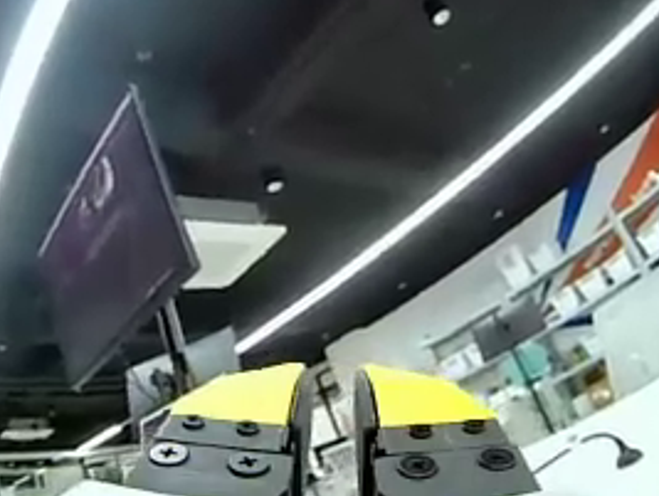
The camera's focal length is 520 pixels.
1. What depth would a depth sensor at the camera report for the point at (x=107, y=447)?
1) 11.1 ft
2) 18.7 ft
2)
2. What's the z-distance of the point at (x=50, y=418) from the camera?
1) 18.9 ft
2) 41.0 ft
1)
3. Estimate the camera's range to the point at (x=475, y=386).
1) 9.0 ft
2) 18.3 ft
2)
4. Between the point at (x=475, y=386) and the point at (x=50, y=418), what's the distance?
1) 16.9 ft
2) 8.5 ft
1)
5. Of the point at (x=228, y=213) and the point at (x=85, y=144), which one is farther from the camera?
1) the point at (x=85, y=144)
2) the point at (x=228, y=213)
2)
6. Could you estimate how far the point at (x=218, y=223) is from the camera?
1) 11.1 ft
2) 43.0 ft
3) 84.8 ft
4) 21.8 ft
1)
